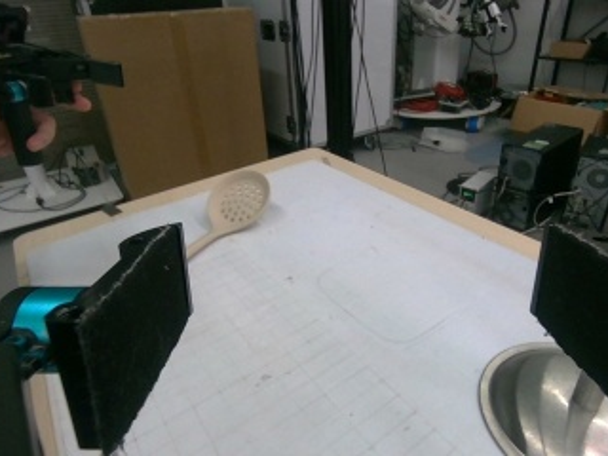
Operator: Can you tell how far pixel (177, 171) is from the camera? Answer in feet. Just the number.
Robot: 6.7
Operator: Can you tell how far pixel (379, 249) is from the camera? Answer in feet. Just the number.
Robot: 1.7
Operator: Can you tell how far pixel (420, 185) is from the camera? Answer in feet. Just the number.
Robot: 7.2
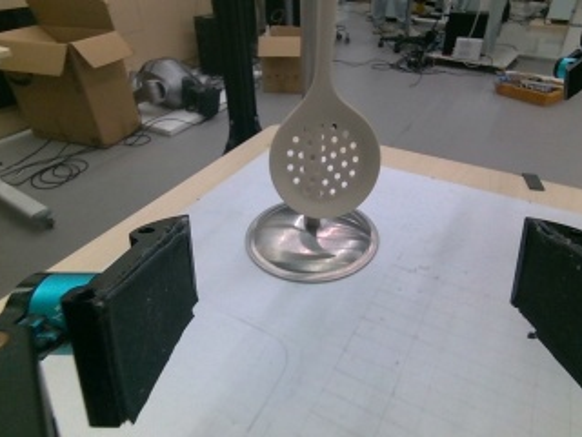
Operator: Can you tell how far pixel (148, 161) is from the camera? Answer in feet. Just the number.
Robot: 6.5
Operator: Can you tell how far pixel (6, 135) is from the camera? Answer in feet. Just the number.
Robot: 7.4
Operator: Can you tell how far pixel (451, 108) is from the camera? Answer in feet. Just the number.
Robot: 7.9
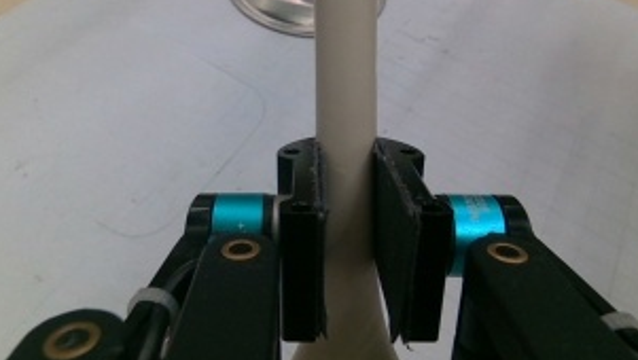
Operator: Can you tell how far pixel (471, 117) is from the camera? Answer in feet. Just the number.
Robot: 1.2
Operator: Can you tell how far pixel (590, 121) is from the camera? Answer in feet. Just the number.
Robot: 1.2
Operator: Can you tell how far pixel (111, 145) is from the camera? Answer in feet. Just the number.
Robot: 1.0
